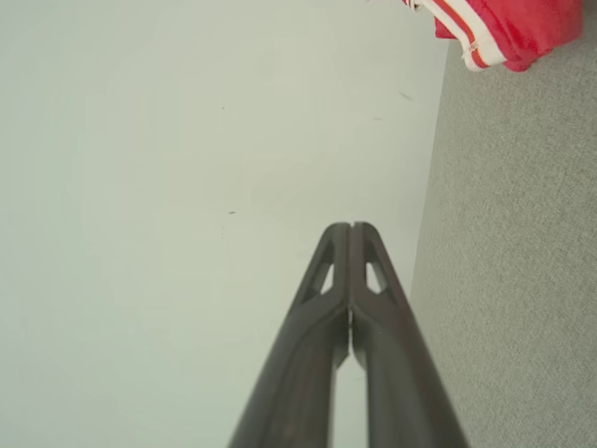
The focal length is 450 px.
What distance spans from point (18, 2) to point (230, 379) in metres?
0.628

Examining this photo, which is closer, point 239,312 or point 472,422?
point 472,422

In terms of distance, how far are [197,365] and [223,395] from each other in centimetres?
8.2

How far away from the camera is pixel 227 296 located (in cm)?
72.5

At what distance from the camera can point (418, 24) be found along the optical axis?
50.2 cm

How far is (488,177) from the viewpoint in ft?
0.855

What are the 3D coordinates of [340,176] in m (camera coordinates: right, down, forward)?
(0.057, -0.066, 0.614)

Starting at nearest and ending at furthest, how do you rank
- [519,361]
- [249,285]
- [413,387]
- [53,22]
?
[413,387] → [519,361] → [53,22] → [249,285]

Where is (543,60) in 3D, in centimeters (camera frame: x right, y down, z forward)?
(11.6, -7.8, 19.3)

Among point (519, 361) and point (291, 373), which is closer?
point (291, 373)

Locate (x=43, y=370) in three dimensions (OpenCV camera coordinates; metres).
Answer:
(-0.419, 0.240, 0.811)

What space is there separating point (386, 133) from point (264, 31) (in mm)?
199

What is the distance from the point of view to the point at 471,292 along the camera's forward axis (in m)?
0.290

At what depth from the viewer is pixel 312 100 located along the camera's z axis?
22.09 inches

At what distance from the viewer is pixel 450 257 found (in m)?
0.336

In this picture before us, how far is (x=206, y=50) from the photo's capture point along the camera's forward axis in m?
0.538

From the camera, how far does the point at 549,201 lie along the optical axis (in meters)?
0.195

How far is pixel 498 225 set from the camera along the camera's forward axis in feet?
0.812

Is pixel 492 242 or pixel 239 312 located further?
pixel 239 312

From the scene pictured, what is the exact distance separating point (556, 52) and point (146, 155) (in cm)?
53.4

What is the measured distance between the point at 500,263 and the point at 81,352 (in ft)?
2.421

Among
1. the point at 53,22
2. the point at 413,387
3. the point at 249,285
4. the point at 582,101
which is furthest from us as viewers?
the point at 249,285

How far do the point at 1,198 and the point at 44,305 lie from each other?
0.182 meters
